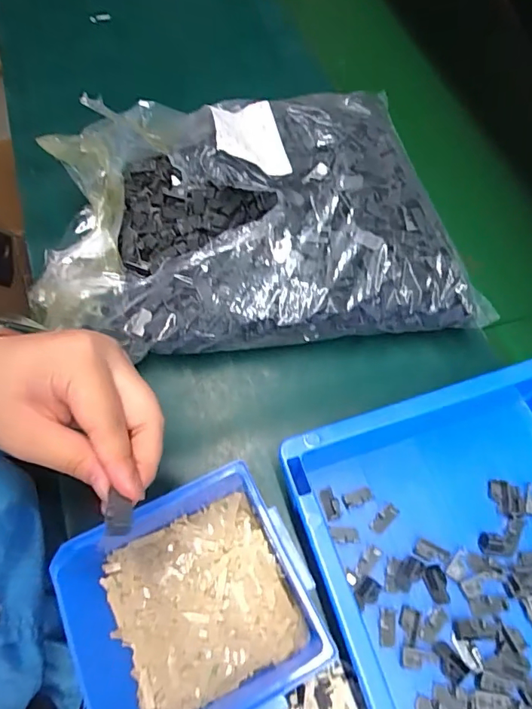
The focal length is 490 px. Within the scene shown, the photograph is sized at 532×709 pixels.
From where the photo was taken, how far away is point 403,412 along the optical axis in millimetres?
313

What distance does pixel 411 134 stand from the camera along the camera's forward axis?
0.626 m

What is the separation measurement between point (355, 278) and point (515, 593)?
233mm

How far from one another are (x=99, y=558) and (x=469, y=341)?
32.7 cm

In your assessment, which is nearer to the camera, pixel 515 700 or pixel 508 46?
pixel 515 700

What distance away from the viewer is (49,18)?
58.8 centimetres

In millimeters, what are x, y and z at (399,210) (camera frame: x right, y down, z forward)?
(103, -111, 373)

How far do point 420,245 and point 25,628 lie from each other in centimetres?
35.8

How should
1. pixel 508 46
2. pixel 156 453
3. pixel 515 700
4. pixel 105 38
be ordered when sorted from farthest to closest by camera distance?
pixel 508 46 → pixel 105 38 → pixel 515 700 → pixel 156 453

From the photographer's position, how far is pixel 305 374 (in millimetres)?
397

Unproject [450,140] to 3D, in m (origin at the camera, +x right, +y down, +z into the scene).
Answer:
(0.230, -0.268, 0.607)

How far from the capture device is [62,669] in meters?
0.348

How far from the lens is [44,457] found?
0.235 meters

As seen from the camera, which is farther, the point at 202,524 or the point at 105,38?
the point at 105,38

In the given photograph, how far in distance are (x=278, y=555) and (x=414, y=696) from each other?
111mm

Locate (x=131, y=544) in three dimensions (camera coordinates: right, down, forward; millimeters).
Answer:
(-90, 127, 324)

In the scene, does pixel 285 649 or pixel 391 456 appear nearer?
pixel 285 649

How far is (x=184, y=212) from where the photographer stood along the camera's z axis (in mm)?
419

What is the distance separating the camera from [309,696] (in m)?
0.294

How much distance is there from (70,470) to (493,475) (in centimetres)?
27.9

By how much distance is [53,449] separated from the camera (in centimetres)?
23.3

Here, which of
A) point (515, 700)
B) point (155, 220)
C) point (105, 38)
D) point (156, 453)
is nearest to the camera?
point (156, 453)

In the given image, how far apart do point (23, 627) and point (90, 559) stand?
0.187 feet
